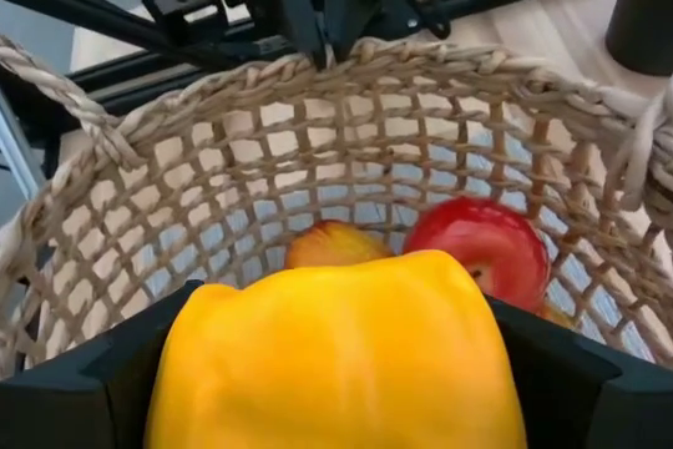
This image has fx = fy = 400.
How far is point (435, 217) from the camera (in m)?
0.229
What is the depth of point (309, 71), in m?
0.204
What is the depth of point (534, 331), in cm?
7.5
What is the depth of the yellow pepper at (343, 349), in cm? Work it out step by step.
True span ≈ 6.2 cm
Opposite edges: (163, 349), (505, 349)
Apparent span = 505 - 163 = 342 px
Distance from the camera = focal length × true span / apparent span = 400 × 6.2 / 342 = 7.3 cm
